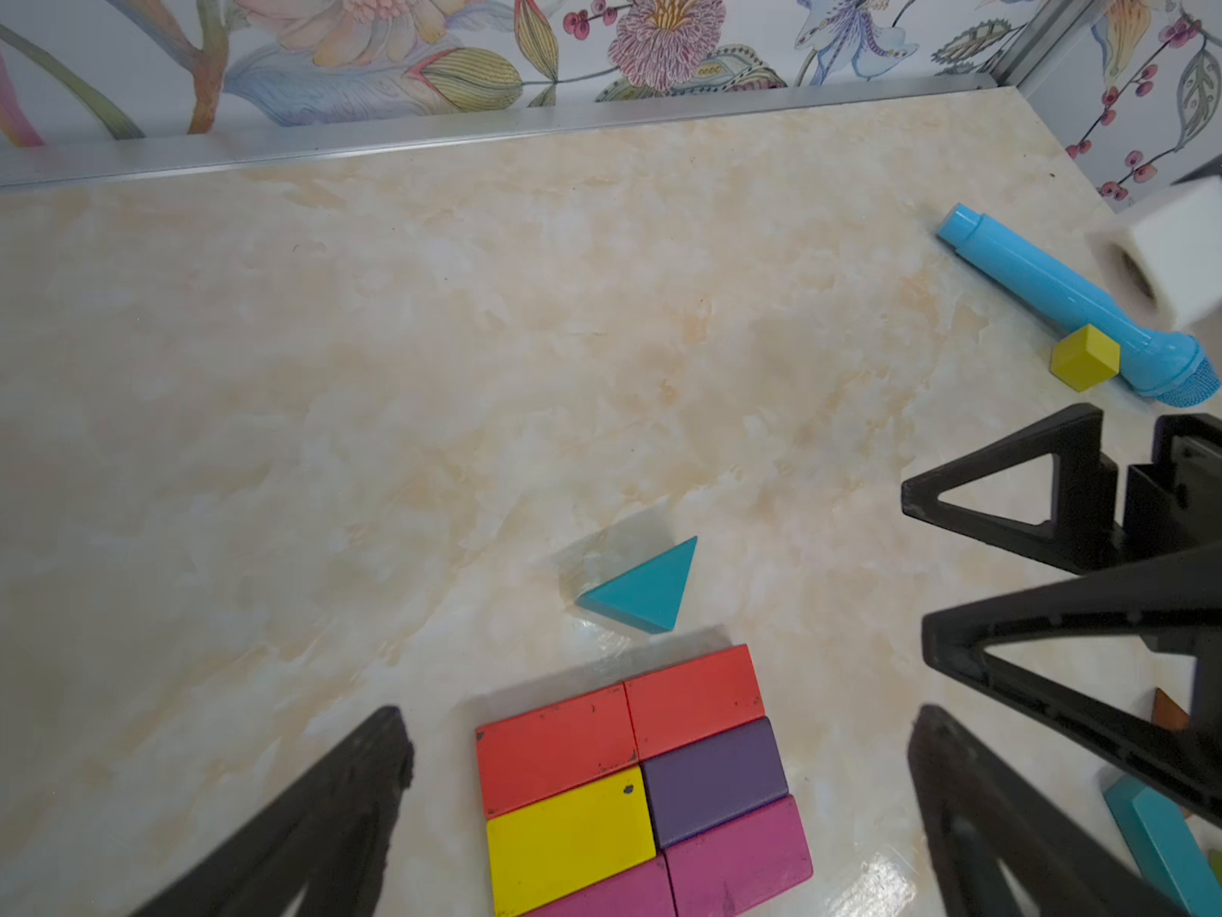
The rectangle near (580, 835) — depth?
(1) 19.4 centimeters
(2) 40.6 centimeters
1
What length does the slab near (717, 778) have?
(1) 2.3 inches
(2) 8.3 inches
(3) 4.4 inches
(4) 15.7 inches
1
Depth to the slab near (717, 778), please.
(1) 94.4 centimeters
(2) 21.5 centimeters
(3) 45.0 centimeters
2
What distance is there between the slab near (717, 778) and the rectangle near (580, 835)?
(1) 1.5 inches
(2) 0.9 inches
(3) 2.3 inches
3
